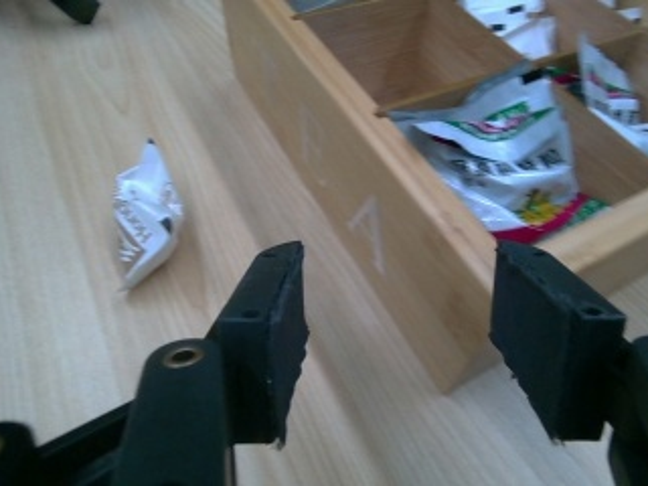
(1) Looking at this photo, what's the depth of the sachet at 146,217? (in centimeters) Reply in plain English.
Solution: The sachet at 146,217 is at a depth of 18.8 centimeters.
(2) Looking at this photo, what's the depth of the point at 604,167? (in centimeters) Reply in plain English.
Solution: The distance from the camera to the point at 604,167 is 15.2 centimeters.
(3) Which sits further from the lens, the point at 523,187 or the point at 9,310? Reply in plain English.
Solution: Of the point at 9,310 and the point at 523,187, the more remote from the camera is the point at 9,310.
(4) Which one is farther, camera-wise: the point at 422,88 or the point at 570,298? Reply in plain English.
Solution: Between the point at 422,88 and the point at 570,298, the greater distance from the camera belongs to the point at 422,88.
